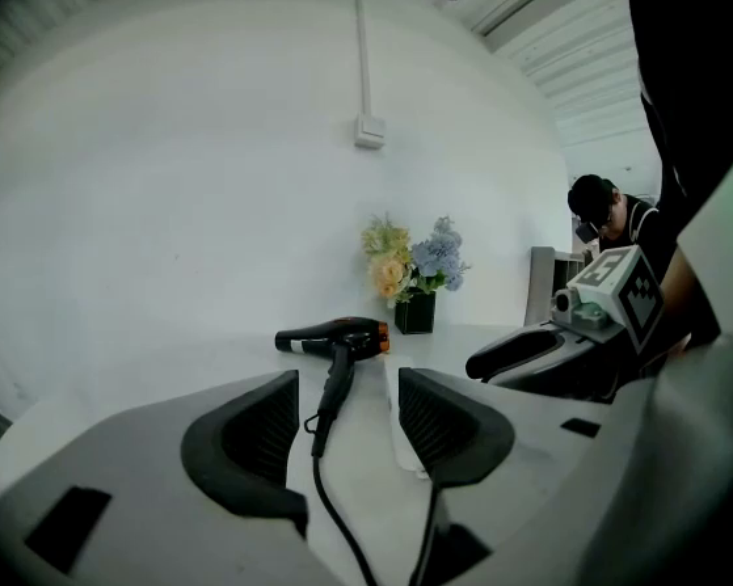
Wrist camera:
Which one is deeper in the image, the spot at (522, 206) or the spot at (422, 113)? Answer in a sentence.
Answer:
Between the spot at (422, 113) and the spot at (522, 206), the greater distance from the camera belongs to the spot at (522, 206).
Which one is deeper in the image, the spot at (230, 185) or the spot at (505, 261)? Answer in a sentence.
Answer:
Between the spot at (505, 261) and the spot at (230, 185), the greater distance from the camera belongs to the spot at (505, 261).
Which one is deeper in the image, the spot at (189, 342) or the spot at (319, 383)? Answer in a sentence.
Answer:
Between the spot at (319, 383) and the spot at (189, 342), the greater distance from the camera belongs to the spot at (189, 342).
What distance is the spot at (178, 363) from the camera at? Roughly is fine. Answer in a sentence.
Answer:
Relative to the camera, the spot at (178, 363) sits at a depth of 0.35 metres.
